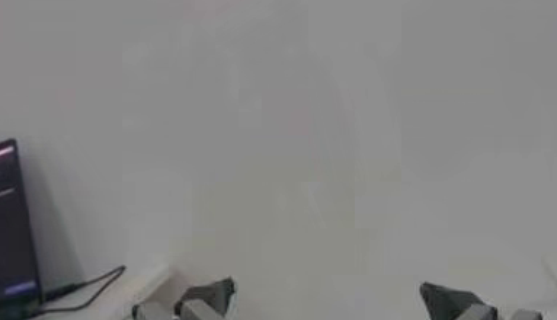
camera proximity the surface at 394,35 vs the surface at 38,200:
the surface at 394,35
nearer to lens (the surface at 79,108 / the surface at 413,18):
the surface at 413,18
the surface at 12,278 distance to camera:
71 cm
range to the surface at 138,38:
70 cm
